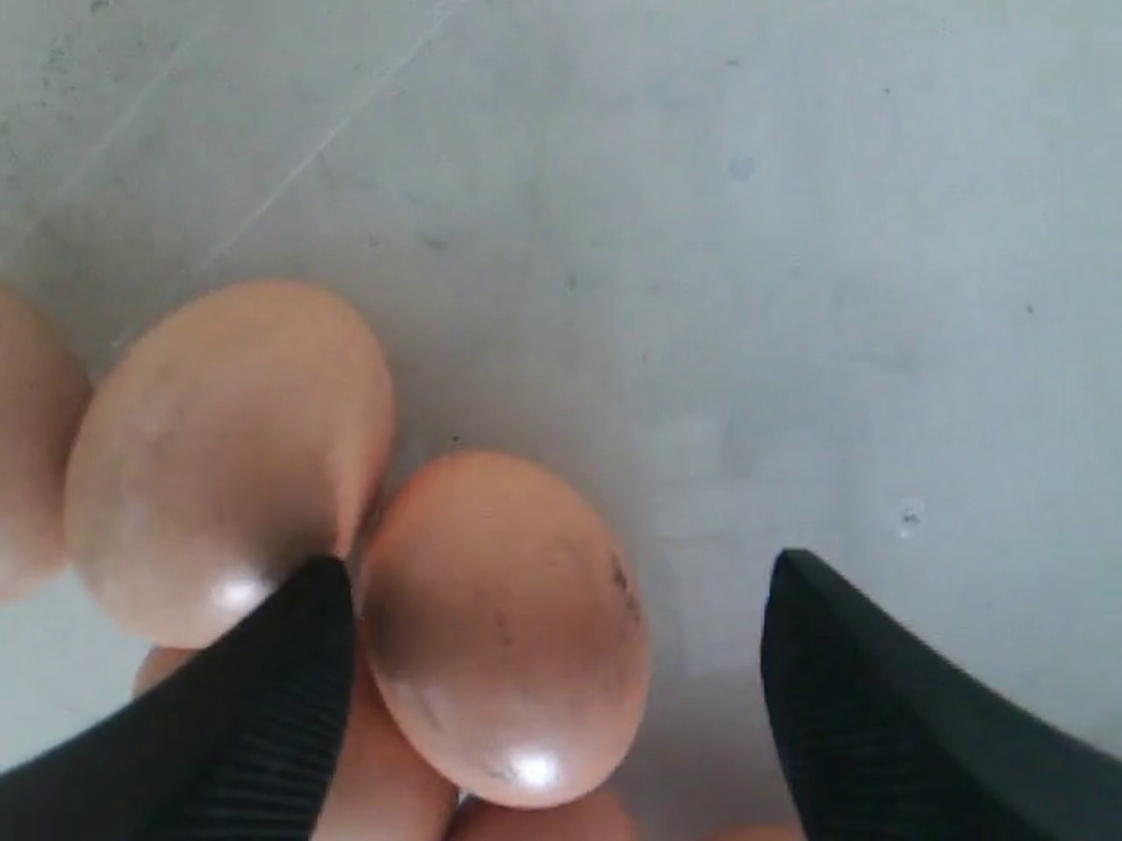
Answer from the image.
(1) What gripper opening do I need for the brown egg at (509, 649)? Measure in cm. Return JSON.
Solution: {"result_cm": 4.0}
